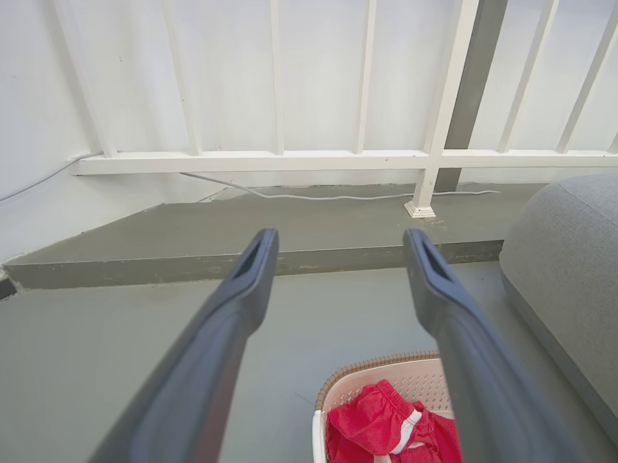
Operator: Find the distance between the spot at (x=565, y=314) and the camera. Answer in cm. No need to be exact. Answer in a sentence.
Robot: Looking through the camera, the spot at (x=565, y=314) is about 48 cm away.
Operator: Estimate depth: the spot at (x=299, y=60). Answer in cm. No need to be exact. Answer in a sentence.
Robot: From the lens, the spot at (x=299, y=60) is about 83 cm away.
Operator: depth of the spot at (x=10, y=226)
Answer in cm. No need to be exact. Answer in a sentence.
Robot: The range from the camera to the spot at (x=10, y=226) is 66 cm.
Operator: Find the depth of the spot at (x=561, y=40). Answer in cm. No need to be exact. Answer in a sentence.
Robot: The image puts the spot at (x=561, y=40) at a depth of 79 cm.
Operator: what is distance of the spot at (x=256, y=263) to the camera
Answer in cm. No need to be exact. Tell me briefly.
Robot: The depth at the spot at (x=256, y=263) is 9 cm.
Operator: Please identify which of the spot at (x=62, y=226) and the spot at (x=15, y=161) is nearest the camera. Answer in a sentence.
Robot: Between the spot at (x=62, y=226) and the spot at (x=15, y=161), the lens is nearest to the spot at (x=15, y=161).
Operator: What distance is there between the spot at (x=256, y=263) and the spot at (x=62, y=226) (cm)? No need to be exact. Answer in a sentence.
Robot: As the crow flies, the spot at (x=256, y=263) to the spot at (x=62, y=226) is 85 cm.
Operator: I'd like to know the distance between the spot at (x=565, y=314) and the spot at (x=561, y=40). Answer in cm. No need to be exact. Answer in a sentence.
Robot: The straight-line distance between the spot at (x=565, y=314) and the spot at (x=561, y=40) is 80 cm.
